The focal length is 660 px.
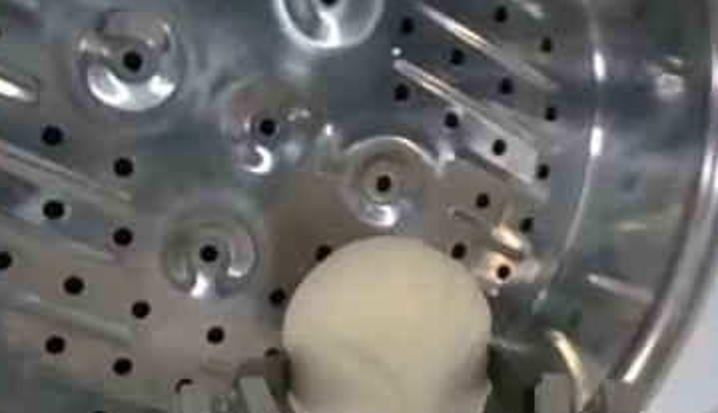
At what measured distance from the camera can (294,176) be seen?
248 mm

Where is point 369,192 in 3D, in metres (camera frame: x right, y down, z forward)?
(0.004, -0.005, 0.259)

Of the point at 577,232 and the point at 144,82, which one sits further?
the point at 577,232

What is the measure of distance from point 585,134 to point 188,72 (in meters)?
0.164

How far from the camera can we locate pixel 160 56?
226mm

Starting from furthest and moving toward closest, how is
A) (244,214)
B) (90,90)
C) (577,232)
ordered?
1. (577,232)
2. (244,214)
3. (90,90)

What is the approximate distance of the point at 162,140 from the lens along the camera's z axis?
0.232 metres

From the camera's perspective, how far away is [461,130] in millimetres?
265

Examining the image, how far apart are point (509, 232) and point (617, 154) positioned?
54mm

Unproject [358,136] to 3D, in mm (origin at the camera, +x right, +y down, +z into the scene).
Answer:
(0, -27, 253)

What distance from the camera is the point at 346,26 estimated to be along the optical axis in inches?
9.59

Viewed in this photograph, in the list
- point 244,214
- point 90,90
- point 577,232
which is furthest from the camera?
point 577,232

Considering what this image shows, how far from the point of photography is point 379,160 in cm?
25.7

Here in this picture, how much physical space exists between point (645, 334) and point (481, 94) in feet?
0.361

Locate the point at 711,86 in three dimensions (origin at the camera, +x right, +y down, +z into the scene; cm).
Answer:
(12.0, -4.1, 22.2)

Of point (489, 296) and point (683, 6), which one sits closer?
point (683, 6)

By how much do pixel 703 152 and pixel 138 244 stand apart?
203 millimetres

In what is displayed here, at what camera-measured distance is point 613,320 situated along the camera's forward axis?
0.254 m

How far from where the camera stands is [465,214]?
0.273 meters

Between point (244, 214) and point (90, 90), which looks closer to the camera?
point (90, 90)

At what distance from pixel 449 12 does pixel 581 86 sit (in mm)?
66

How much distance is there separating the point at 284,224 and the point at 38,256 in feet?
0.284

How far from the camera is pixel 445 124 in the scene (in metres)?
0.267
